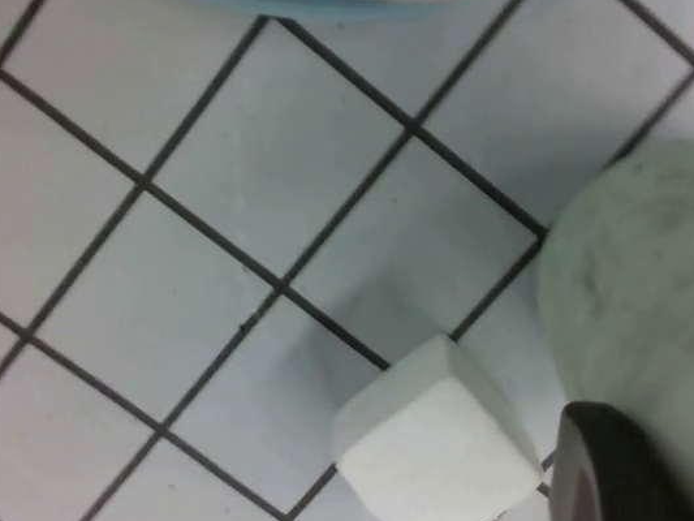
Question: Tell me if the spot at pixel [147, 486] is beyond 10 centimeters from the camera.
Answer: Yes

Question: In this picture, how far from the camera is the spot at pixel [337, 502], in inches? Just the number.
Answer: 8.9

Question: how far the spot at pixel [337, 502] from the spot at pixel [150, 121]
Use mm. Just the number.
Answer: 118

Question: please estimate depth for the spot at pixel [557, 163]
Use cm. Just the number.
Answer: 20.8

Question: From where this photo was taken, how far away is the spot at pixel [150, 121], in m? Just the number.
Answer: 0.203

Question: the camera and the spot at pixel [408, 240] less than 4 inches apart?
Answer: No

